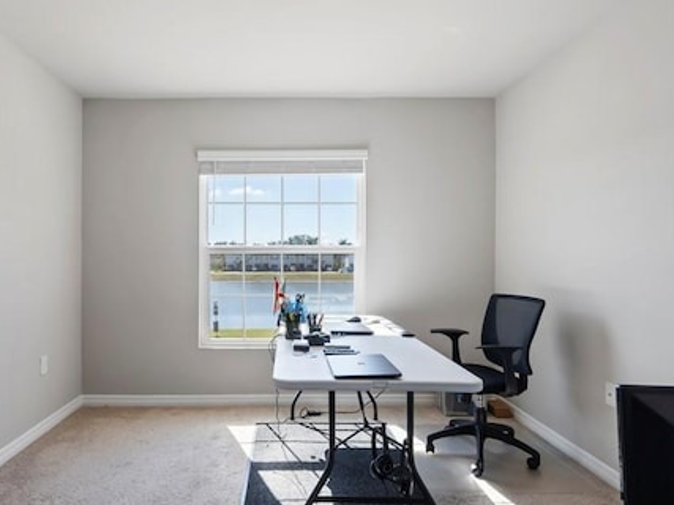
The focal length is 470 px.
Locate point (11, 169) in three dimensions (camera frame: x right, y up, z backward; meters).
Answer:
(-1.98, 0.51, -2.64)

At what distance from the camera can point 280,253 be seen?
387 cm

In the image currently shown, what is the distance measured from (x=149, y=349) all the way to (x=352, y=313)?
1685 millimetres

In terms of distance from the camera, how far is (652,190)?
2458mm

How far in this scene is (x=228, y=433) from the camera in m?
3.17

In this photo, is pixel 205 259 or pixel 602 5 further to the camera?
pixel 205 259

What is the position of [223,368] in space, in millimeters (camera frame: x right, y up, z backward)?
(-935, -943, -3756)

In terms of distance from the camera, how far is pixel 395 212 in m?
3.92

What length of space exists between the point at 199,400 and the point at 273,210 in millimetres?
1654

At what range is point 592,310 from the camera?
114 inches

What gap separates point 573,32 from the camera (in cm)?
291

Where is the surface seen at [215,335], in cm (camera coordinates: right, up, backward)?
(-101, -68, -380)

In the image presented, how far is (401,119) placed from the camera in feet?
12.9

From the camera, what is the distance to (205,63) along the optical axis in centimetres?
305

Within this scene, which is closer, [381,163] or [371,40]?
[371,40]

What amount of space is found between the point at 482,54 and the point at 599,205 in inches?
46.5

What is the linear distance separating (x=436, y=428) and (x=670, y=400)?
2767 mm

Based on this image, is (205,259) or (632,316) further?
(205,259)

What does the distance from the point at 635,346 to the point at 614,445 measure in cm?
59

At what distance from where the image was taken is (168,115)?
3678mm

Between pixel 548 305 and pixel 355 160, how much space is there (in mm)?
1739
